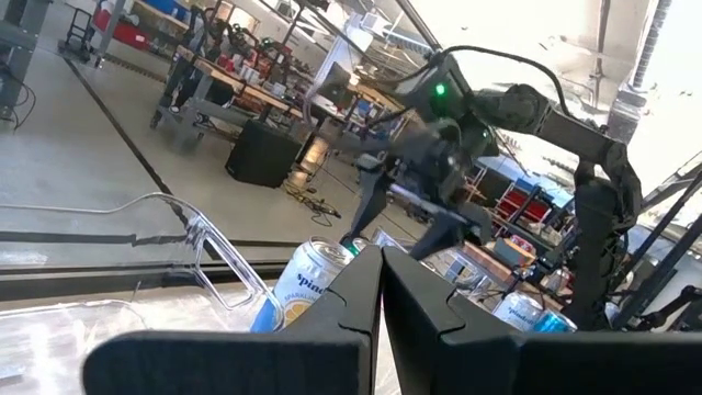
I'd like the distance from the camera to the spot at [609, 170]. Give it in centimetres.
49.2 centimetres

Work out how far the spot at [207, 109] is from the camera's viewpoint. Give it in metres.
3.482 metres

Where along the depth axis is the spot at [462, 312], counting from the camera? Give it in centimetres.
6.5 centimetres

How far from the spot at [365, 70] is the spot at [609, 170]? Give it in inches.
161.5 inches

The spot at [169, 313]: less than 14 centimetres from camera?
No

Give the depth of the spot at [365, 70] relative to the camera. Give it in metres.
4.293 metres

